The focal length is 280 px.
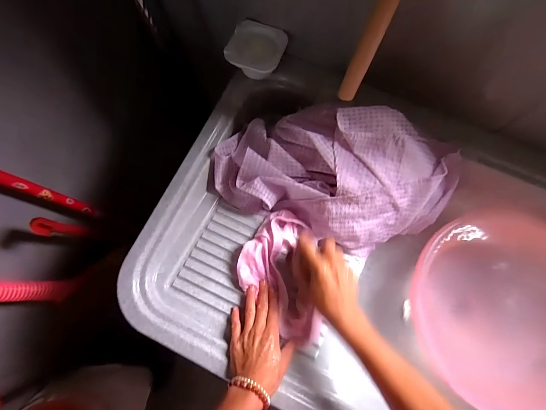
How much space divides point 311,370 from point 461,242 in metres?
0.380

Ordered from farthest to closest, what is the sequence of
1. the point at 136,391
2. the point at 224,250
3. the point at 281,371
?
the point at 136,391
the point at 224,250
the point at 281,371

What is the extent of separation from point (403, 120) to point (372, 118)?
49 mm

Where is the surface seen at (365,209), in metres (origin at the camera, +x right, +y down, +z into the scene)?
(0.153, 0.007, 0.455)

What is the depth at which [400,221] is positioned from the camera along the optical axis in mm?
477

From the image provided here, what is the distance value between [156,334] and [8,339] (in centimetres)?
49.9

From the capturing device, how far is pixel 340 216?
0.462m

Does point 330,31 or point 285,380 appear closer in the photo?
point 285,380

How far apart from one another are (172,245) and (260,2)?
44.8cm

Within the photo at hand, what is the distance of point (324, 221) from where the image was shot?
1.535ft

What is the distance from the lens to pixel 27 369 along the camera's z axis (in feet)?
2.245

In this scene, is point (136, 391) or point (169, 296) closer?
point (169, 296)

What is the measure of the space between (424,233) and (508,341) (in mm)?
229

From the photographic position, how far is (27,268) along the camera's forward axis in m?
0.612

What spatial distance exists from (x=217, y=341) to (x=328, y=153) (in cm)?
33.9

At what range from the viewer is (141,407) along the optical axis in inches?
31.99

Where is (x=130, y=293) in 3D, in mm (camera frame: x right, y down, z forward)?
(-220, 136, 425)

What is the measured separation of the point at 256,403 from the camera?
0.339m

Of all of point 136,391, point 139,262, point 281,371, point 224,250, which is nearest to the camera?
point 281,371

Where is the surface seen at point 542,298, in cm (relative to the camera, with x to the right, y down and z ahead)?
(44.7, 15.5, 45.6)

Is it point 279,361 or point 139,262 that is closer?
point 279,361

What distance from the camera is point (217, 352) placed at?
1.336 feet

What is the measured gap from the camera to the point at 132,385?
0.822 m
